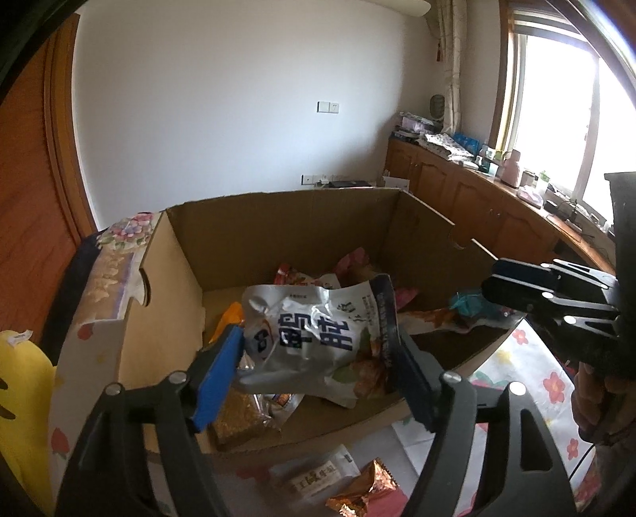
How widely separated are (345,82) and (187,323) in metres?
1.937

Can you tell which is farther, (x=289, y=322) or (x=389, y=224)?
(x=389, y=224)

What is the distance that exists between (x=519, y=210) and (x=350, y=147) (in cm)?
137.9

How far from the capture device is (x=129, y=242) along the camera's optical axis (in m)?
0.734

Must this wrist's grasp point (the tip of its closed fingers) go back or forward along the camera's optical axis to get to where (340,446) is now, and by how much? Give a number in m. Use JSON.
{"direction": "forward", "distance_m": 0.033}

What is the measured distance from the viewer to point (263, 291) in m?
0.125

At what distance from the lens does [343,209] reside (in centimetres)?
29.8

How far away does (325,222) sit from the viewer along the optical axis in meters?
0.300

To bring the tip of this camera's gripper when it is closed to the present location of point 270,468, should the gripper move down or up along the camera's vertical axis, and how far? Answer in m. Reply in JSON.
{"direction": "down", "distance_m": 0.132}

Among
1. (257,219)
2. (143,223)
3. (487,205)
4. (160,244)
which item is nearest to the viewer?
(160,244)

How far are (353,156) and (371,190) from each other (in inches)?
71.60

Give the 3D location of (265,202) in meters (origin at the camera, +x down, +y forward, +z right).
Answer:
(-0.068, 0.259, -0.055)

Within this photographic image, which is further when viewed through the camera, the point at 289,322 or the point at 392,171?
the point at 392,171

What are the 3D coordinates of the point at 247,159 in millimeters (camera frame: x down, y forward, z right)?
(-772, 1643, -509)

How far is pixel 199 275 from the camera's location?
280 mm

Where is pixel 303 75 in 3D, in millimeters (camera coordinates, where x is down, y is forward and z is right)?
(-1340, 1356, -88)

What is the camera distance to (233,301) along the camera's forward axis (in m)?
0.291

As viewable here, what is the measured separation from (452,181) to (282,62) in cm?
141.8

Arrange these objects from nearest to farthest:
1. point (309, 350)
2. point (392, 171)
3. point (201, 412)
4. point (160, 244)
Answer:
point (201, 412) < point (309, 350) < point (160, 244) < point (392, 171)

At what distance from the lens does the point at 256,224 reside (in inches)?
10.66

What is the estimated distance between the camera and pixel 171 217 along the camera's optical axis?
0.749 feet

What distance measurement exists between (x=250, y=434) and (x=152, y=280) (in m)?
0.146

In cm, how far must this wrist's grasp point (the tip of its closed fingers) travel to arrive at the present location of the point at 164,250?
15.7

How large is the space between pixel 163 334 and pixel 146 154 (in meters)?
1.797

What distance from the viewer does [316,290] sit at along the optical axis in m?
0.125

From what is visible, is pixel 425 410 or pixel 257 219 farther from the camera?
pixel 257 219

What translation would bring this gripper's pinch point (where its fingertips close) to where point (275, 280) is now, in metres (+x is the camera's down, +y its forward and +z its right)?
(-0.013, 0.181, -0.052)
